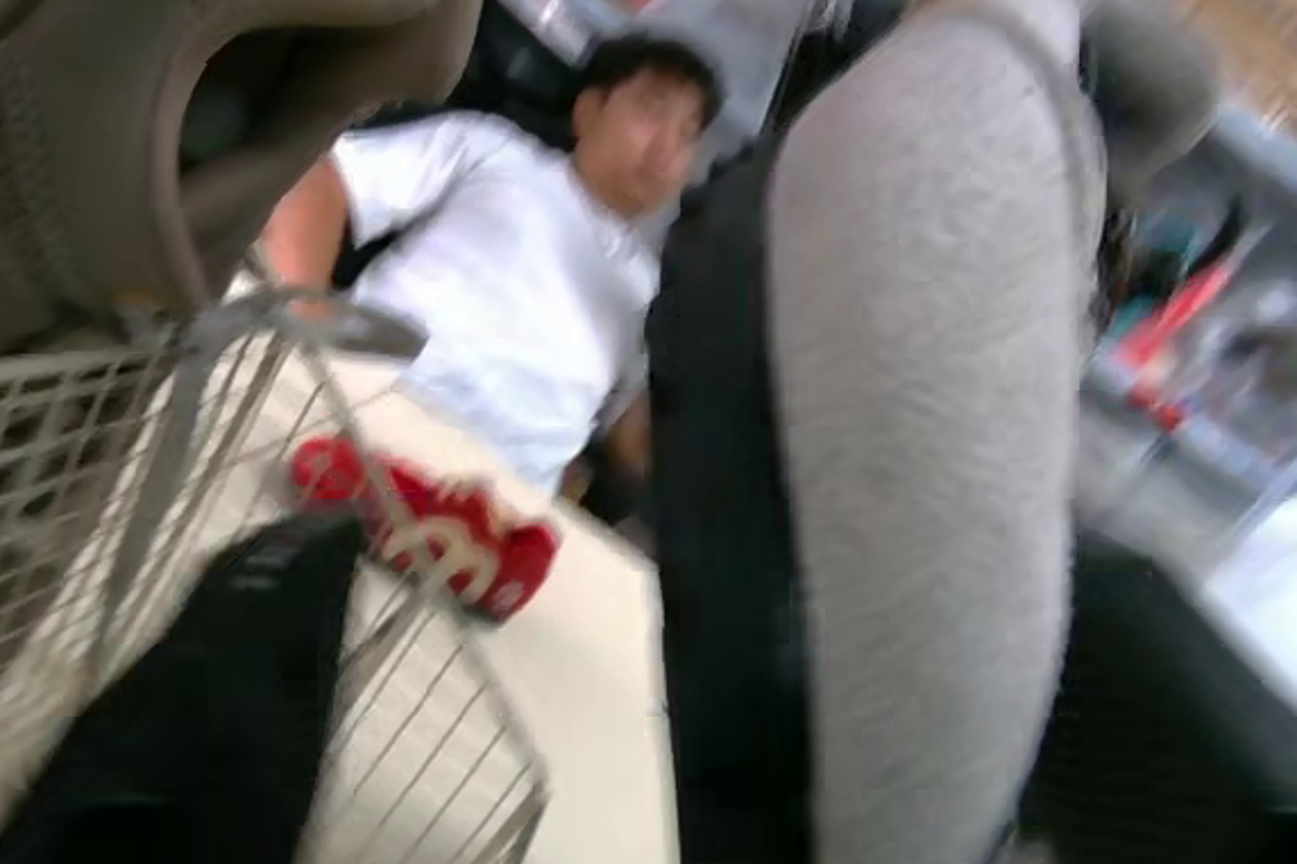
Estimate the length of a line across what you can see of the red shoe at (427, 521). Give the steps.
True span ≈ 15.2 cm
Endpoints: (296, 453), (542, 580)
Apparent span = √((542 - 296)² + (580 - 453)²) = 277 px
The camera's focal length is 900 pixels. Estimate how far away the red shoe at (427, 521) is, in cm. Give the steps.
Distance from the camera = focal length × true span / apparent span = 900 × 15.2 / 277 = 49.4 cm
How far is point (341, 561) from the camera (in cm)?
8.9
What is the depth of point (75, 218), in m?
0.14
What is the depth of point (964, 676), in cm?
6.3
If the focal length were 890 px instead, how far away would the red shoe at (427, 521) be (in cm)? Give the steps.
Distance from the camera = focal length × true span / apparent span = 890 × 15.2 / 277 = 48.8 cm
